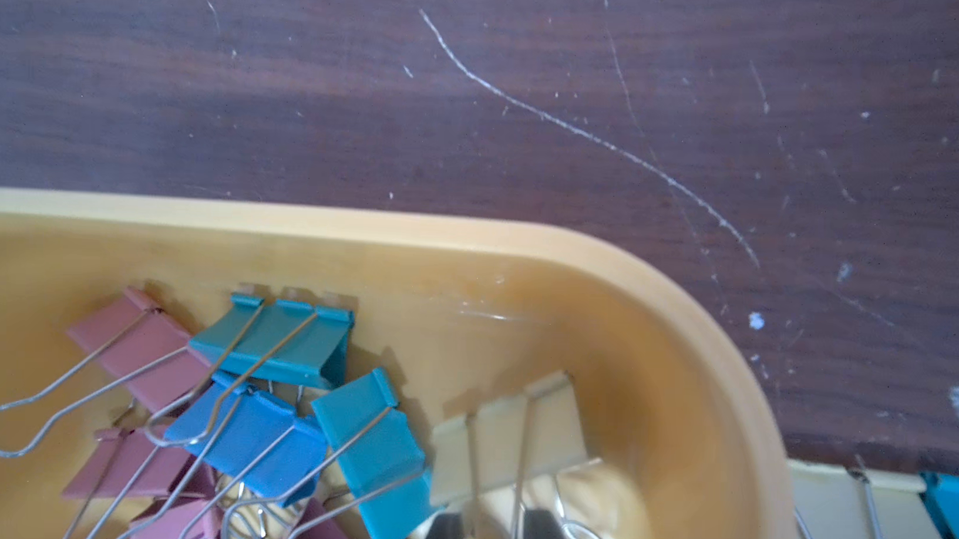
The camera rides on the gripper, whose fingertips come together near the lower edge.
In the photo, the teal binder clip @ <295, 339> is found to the left of the gripper.
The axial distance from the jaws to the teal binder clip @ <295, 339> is 6.2 cm.
